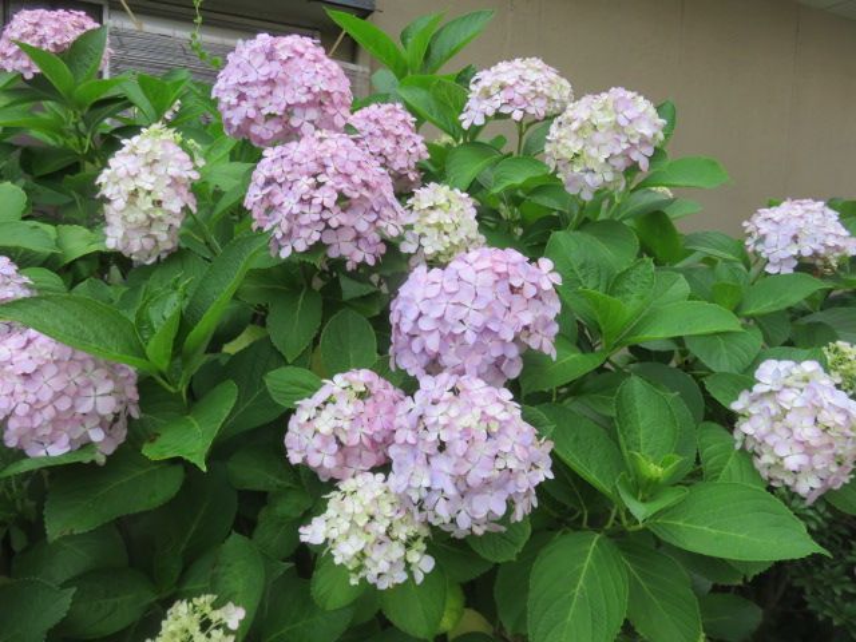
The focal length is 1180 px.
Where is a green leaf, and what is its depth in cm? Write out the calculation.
Position in the image: (733, 524)
Opposite edges: (654, 515), (821, 549)
Span in pixels = √((821 - 654)² + (549 - 515)²) = 170 px
Physical span ≈ 14.6 cm
Distance from the camera = focal length × physical span / span in pixels = 1180 × 14.6 / 170 = 101.3 cm
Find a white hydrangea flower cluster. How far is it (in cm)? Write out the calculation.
Position in the image: (147, 194)
Opposite edges: (135, 261), (161, 123)
Span in pixels = √((161 - 135)² + (261 - 123)²) = 140 px
Physical span ≈ 14.4 cm
Distance from the camera = focal length × physical span / span in pixels = 1180 × 14.4 / 140 = 121.4 cm
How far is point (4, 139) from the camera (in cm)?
159.8
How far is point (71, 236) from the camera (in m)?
1.333
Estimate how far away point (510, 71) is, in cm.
146.1
